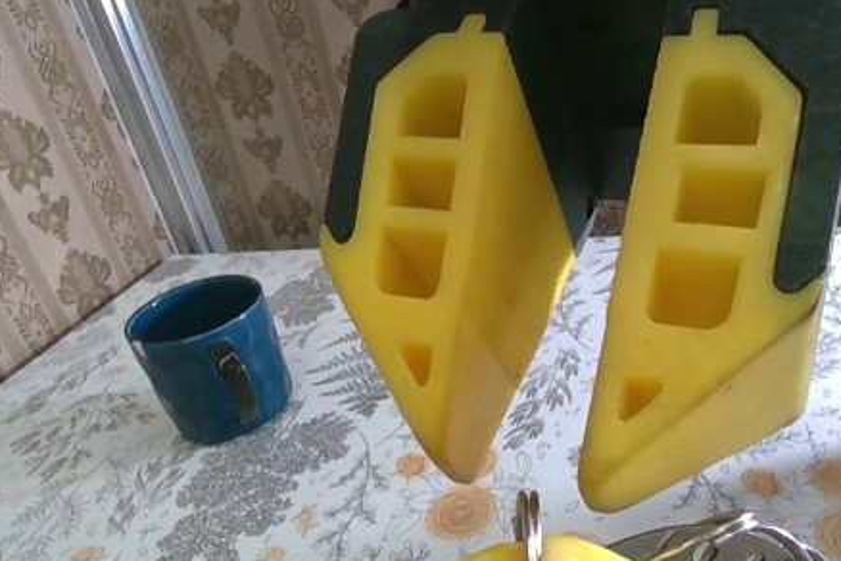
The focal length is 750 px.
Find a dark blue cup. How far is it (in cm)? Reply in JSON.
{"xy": [202, 341], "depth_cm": 45.6}
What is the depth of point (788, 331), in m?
0.090
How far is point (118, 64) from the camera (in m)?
0.748
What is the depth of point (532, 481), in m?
0.427
